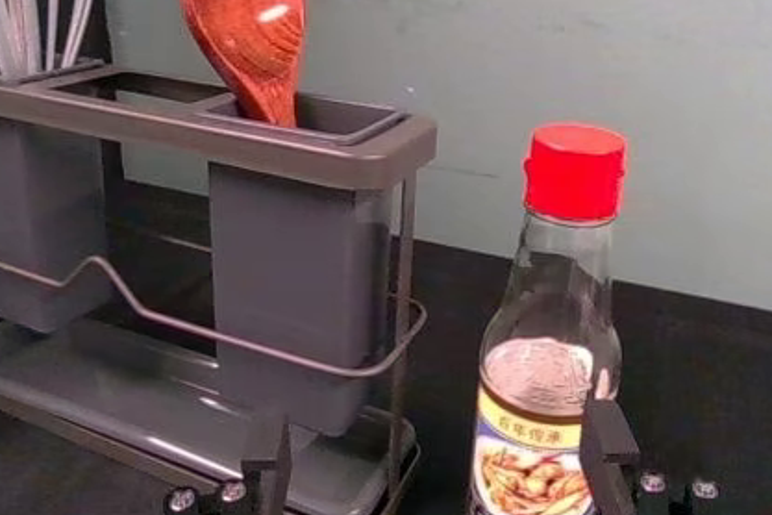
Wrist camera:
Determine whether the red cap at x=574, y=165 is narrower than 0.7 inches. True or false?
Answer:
false
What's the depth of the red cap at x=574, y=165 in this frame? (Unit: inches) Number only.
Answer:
8.2
